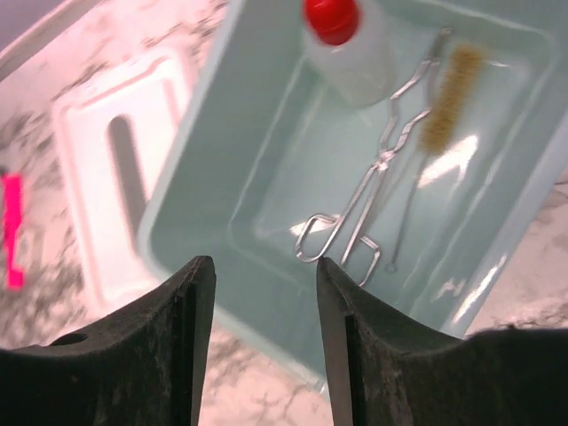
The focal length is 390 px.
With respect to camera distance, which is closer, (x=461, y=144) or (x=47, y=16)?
(x=461, y=144)

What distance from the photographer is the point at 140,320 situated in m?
0.08

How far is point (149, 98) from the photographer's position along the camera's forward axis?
0.43 metres

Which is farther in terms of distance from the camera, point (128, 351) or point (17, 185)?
point (17, 185)

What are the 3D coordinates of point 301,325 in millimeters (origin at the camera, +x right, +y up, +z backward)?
(12, -81, -279)

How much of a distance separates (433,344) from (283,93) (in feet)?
0.98

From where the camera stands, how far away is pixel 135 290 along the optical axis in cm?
44.2

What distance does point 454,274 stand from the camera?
1.062 ft

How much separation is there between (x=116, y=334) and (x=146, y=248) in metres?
0.21

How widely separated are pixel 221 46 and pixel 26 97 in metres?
0.42

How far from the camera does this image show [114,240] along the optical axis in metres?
0.45

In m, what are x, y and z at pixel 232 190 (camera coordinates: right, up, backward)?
(-0.046, 0.020, -0.341)

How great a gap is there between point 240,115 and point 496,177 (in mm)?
201

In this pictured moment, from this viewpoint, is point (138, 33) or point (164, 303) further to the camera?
point (138, 33)

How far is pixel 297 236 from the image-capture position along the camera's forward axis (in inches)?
15.02

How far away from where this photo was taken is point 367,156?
0.36m

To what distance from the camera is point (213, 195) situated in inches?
12.54

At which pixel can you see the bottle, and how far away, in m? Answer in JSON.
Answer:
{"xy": [348, 45], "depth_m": 0.252}

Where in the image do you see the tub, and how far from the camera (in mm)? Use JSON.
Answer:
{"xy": [211, 160], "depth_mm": 294}
